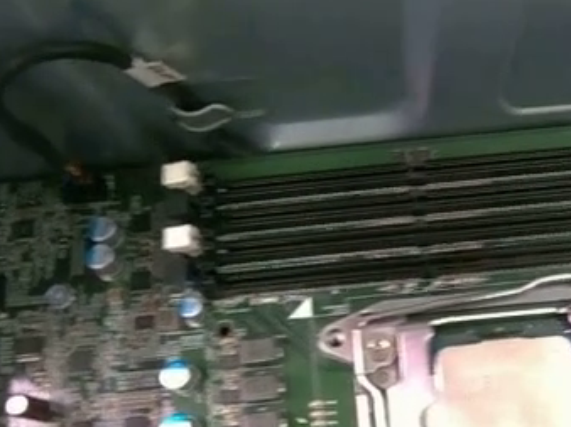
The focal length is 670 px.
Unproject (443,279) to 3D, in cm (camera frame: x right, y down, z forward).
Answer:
(4.7, 1.9, 19.4)

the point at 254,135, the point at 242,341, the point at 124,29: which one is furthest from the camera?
the point at 254,135

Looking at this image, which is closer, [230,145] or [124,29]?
[124,29]

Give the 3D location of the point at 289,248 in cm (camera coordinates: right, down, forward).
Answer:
(0.2, 1.1, 20.3)

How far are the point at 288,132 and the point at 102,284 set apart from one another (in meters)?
0.07

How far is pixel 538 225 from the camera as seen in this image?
19.5 centimetres

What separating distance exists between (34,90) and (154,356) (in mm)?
79

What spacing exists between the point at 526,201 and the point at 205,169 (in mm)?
98

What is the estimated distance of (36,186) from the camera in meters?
0.23

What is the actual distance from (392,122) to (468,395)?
88 millimetres

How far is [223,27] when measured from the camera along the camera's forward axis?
17.3 cm

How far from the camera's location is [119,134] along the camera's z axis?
20.9cm

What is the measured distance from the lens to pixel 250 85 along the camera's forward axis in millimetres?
196

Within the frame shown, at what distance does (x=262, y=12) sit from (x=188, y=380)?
0.323 ft

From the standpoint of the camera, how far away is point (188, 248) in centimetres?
19.3

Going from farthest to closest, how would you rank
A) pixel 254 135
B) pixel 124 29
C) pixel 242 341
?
pixel 254 135
pixel 242 341
pixel 124 29

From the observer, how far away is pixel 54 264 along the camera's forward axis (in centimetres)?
21.5

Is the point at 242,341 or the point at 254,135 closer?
the point at 242,341

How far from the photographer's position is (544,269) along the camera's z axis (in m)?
0.19

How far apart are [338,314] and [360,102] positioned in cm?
6.4

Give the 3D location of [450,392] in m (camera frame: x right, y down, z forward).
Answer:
(0.045, 0.049, 0.175)

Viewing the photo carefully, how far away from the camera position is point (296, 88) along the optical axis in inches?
7.76
